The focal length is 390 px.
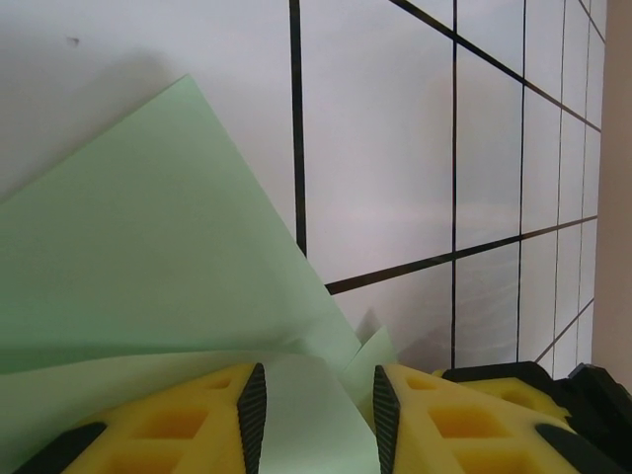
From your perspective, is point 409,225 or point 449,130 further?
point 449,130

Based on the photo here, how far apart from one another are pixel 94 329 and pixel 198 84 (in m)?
0.056

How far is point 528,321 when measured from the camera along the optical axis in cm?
27.9

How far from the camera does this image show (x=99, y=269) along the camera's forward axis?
2.90 inches

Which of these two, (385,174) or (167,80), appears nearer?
(167,80)

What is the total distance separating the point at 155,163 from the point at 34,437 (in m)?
0.054

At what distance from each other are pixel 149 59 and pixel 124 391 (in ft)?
0.217

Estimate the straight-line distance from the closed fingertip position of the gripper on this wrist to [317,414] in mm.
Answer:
28

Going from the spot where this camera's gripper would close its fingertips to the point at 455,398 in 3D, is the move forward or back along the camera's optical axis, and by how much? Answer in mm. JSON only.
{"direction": "back", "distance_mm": 22}

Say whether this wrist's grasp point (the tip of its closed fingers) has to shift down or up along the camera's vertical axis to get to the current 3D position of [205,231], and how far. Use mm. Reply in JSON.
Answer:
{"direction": "up", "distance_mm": 36}

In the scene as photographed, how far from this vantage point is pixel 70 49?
69 millimetres

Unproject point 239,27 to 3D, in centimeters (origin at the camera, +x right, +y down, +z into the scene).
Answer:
(-1.8, -5.1, 9.4)

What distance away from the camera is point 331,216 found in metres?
0.121

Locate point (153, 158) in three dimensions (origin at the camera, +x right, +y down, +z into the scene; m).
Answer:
(-0.033, -0.017, 0.081)

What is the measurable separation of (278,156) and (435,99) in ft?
0.307

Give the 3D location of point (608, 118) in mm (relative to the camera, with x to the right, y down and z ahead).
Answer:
(380, -155, 498)

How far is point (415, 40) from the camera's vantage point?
0.151 metres

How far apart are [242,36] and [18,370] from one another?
84mm

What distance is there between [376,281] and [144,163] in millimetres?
89

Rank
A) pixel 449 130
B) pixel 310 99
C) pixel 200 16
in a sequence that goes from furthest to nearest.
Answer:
pixel 449 130 > pixel 310 99 > pixel 200 16

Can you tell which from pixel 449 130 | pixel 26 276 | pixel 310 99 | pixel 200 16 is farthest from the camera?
pixel 449 130

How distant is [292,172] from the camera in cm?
10.9

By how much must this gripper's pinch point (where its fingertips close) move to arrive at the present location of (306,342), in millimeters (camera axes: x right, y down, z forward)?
(-4, -4, 21)

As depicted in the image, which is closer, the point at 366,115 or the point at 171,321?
the point at 171,321

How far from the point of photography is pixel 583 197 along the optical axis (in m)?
0.400

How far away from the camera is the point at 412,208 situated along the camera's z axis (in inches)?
6.12

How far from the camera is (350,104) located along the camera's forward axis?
0.125 meters
